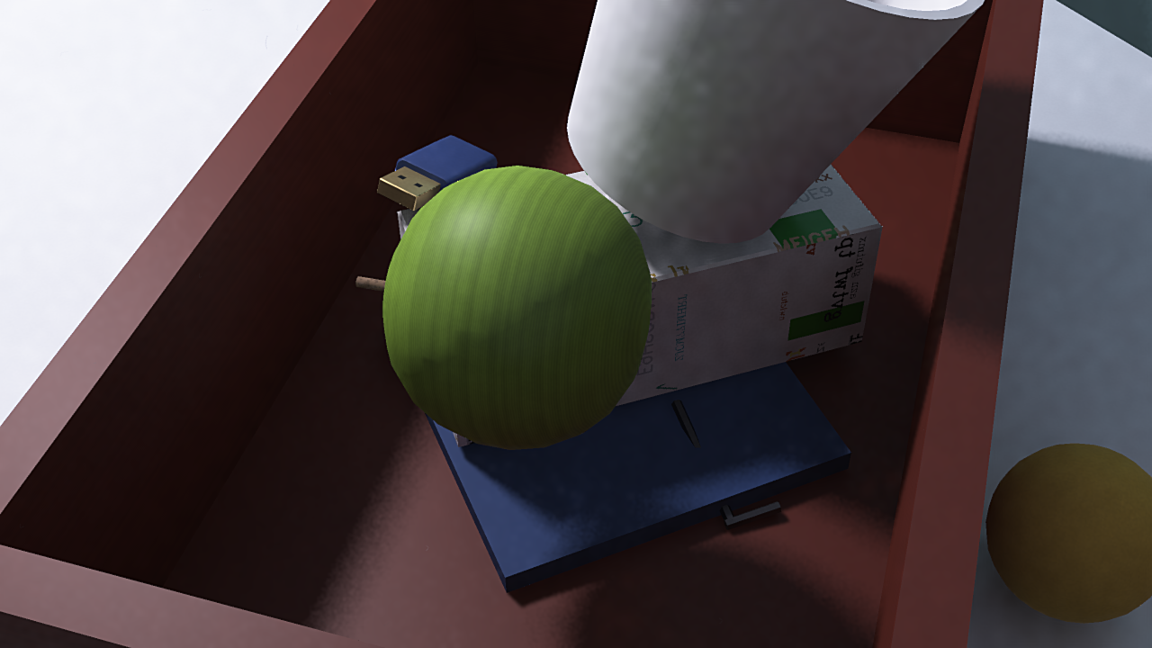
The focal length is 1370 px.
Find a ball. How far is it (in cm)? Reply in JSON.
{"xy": [1074, 533], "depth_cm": 31.0}
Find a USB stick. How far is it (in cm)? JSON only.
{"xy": [433, 171], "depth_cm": 36.7}
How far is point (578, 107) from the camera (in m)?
0.343
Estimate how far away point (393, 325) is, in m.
0.289
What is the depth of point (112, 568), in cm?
31.9
